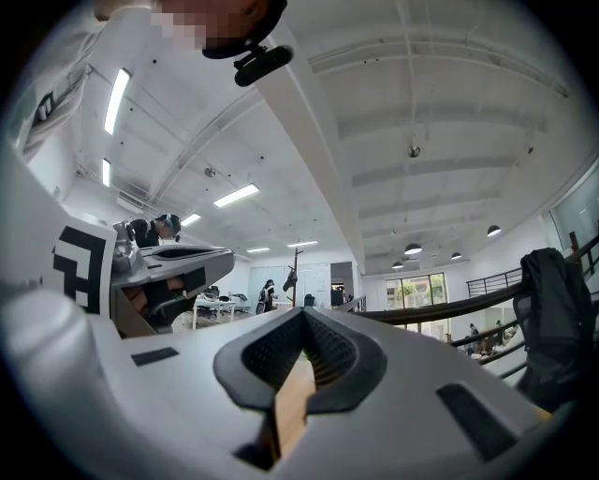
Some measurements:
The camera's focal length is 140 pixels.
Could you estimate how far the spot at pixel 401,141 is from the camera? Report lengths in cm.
From the viewpoint of this photo, the spot at pixel 401,141 is 206.7 centimetres away.

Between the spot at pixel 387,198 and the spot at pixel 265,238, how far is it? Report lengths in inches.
As the crow flies, the spot at pixel 265,238 to the spot at pixel 387,198 is 212.4 inches.

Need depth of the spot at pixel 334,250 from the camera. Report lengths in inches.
The spot at pixel 334,250 lies at roughly 240.2 inches from the camera.

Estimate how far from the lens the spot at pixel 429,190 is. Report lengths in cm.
The camera sees the spot at pixel 429,190 at a depth of 310.7 centimetres.

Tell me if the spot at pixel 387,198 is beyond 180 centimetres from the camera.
yes

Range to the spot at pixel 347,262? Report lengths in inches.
The camera is separated from the spot at pixel 347,262 by 224.3 inches.

